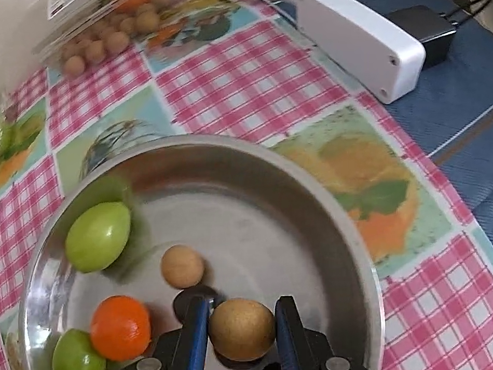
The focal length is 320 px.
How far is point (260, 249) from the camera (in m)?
0.195
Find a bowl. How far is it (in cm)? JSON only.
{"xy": [291, 190], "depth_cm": 17.6}
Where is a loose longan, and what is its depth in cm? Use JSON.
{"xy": [182, 266], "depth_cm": 18.2}
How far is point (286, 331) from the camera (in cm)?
9.7
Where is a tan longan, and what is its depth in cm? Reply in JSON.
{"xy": [242, 330], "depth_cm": 10.8}
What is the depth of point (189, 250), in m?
0.188
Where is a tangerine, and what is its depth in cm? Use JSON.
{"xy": [121, 327], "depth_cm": 16.6}
